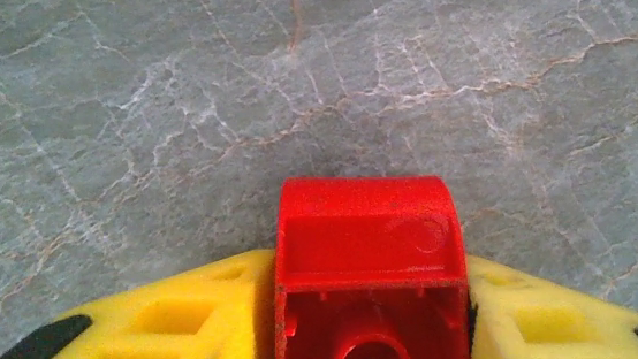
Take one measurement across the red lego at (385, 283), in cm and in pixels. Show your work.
Actual span ≈ 3.2 cm
Edges: (275, 283), (466, 283)
Span in the image = 466 - 275 = 191 px
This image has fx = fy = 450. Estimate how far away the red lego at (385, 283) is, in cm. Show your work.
Depth = focal length · actual span / span in the image = 450 · 3.2 / 191 = 7.5 cm
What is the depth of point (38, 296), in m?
0.091
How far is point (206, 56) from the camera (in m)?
0.098
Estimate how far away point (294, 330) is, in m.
0.075
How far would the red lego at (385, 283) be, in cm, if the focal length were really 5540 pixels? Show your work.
Depth = focal length · actual span / span in the image = 5540 · 3.2 / 191 = 92.8 cm
